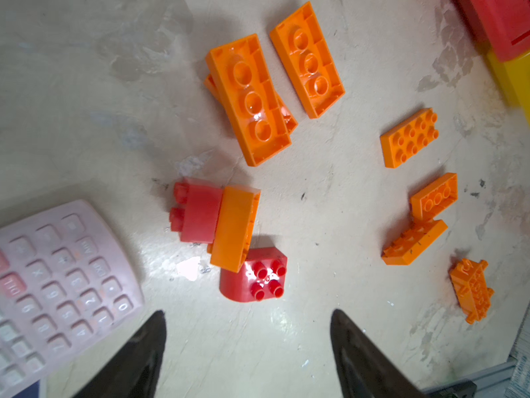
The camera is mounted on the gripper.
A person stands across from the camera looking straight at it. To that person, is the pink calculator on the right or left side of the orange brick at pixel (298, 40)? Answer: right
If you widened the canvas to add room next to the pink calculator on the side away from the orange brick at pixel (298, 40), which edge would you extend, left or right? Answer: left
